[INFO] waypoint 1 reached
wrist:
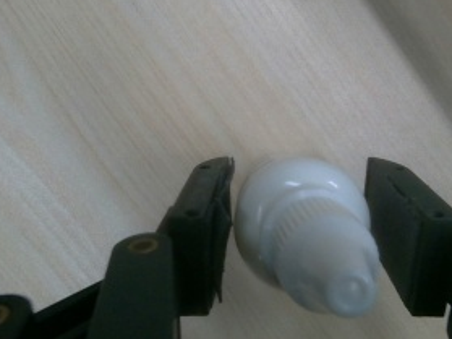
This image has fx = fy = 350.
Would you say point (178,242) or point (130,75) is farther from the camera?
Point (130,75).
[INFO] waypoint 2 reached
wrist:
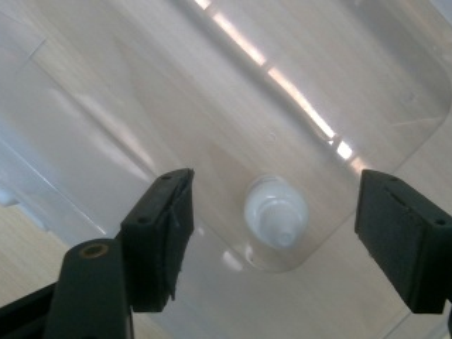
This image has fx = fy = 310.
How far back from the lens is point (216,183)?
Approximately 0.197 m.
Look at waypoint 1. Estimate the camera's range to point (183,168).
Approximately 0.126 m.
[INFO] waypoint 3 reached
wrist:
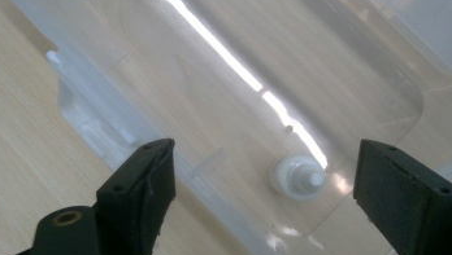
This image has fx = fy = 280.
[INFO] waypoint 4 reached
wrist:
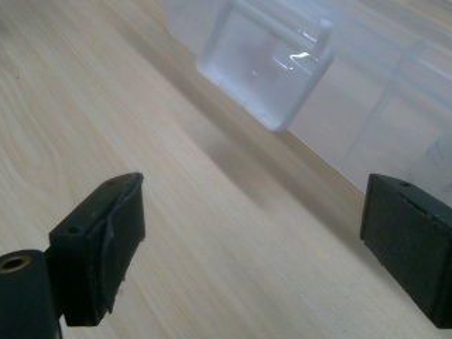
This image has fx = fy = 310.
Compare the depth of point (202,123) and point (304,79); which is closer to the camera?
Point (304,79).
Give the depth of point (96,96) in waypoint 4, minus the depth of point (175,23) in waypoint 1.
0.116 m.
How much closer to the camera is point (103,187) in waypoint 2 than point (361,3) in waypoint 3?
0.045 m.
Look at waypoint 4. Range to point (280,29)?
Approximately 0.146 m.
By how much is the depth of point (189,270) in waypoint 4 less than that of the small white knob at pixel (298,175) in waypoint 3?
0.051 m.
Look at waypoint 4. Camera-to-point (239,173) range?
Approximately 0.205 m.
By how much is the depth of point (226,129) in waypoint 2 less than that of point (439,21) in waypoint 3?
0.049 m.
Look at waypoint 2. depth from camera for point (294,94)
Approximately 0.189 m.
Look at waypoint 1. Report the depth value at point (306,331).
Approximately 0.131 m.
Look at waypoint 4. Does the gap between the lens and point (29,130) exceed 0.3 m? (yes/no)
No.
